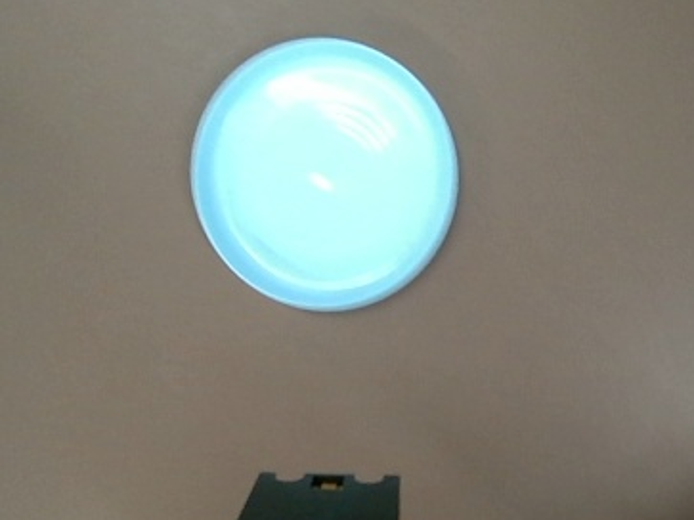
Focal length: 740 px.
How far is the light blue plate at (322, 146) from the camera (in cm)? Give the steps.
Physical size ≈ 18.8 cm
Edges: (325, 39), (325, 308)
Size in pixels = 308 − 39 = 269 px
Depth = focal length × physical size ÷ size in pixels = 740 × 18.8 ÷ 269 = 51.7 cm
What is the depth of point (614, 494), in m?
0.57
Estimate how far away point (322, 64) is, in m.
0.52
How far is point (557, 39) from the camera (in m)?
0.52
